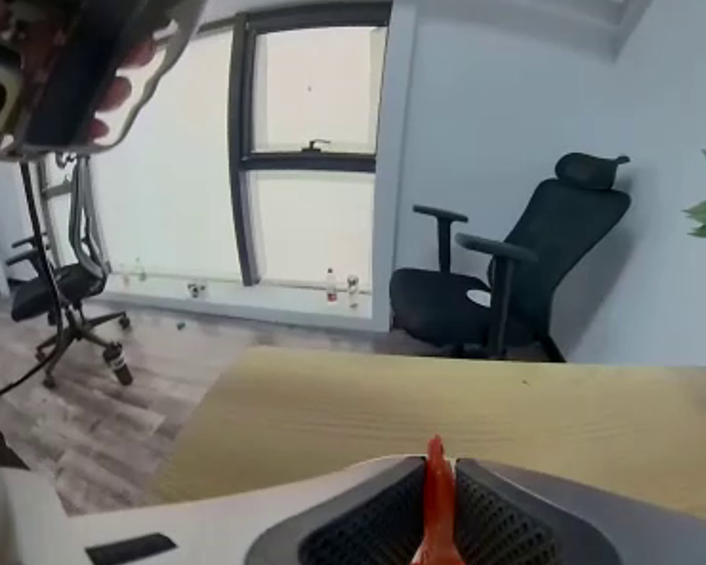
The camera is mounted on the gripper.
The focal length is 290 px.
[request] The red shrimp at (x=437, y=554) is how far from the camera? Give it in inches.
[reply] about 3.1 inches
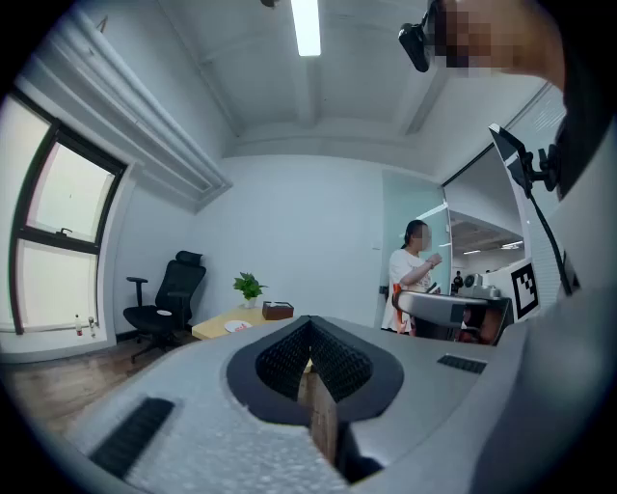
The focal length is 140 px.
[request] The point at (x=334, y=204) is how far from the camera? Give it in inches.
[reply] about 62.7 inches
